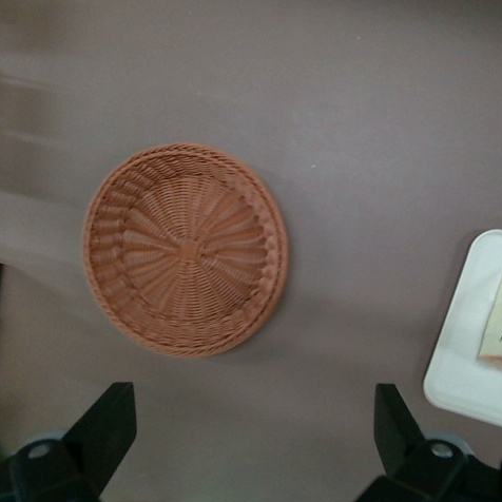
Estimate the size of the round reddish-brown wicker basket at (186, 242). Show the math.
Real size ≈ 29.1 cm
Edges: (185, 143), (185, 355)
Size in the image = 355 - 143 = 212 px
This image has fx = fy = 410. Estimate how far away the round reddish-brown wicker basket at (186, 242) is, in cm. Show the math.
Distance from the camera = focal length × real size / size in the image = 410 × 29.1 / 212 = 56.3 cm
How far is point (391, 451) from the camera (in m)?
0.124
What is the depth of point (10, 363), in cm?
66.9
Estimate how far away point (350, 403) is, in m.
0.614
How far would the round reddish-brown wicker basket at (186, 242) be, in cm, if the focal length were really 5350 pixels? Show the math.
Distance from the camera = focal length × real size / size in the image = 5350 × 29.1 / 212 = 734.4 cm
